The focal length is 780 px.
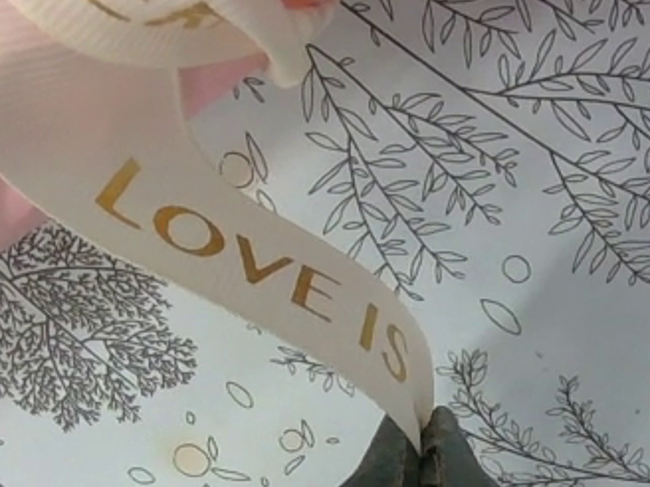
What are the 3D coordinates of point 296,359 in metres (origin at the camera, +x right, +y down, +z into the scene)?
(-0.006, 0.027, 0.177)

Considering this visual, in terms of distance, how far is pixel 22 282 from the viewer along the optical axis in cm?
18.2

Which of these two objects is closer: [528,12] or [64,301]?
[528,12]

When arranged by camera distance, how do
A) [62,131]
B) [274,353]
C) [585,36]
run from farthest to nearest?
1. [274,353]
2. [585,36]
3. [62,131]

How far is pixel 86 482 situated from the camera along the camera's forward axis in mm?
195

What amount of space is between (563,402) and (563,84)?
0.070 meters

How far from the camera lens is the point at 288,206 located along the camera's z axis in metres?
0.167

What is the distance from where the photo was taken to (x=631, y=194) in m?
0.155

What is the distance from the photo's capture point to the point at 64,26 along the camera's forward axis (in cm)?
11.9

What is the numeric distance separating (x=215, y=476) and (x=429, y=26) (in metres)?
0.115

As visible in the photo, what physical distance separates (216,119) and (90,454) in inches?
3.47

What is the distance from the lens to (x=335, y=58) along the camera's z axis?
157 millimetres

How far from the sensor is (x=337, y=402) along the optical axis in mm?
179

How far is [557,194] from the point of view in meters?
0.158

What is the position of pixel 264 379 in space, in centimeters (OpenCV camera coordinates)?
(-1.4, 3.1, 18.0)

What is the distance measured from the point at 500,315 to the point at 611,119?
0.047 metres

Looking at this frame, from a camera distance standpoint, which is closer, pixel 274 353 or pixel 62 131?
pixel 62 131

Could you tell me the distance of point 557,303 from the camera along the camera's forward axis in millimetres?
164

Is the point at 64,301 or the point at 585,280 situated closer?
the point at 585,280

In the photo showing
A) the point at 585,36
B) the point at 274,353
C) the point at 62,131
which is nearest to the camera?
the point at 62,131

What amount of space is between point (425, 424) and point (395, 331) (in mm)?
18

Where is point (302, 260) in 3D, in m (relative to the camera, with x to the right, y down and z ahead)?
(-0.004, 0.003, 0.133)

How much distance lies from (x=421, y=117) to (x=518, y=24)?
0.026 m
